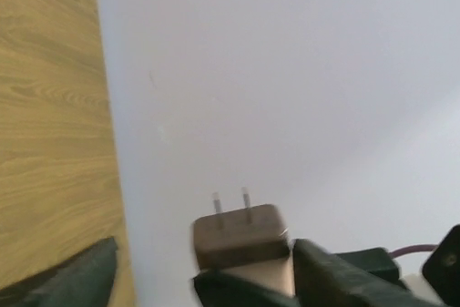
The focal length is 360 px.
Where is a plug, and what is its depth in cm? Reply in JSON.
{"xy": [243, 242], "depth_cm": 15.0}
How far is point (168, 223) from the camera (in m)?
0.732
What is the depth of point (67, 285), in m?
0.102
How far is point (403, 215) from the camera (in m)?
0.688
